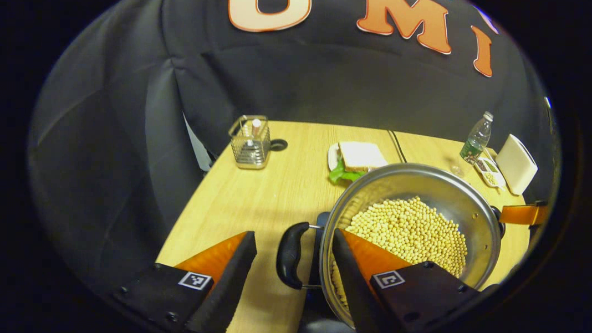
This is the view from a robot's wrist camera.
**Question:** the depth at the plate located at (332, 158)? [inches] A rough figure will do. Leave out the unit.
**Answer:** 16

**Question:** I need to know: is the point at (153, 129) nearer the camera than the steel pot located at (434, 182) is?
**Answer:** No

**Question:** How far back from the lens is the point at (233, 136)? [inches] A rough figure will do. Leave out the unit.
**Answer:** 13

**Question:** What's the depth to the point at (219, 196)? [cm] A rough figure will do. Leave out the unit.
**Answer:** 32

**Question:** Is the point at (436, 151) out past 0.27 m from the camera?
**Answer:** Yes

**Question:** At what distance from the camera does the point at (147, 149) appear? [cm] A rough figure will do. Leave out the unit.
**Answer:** 46

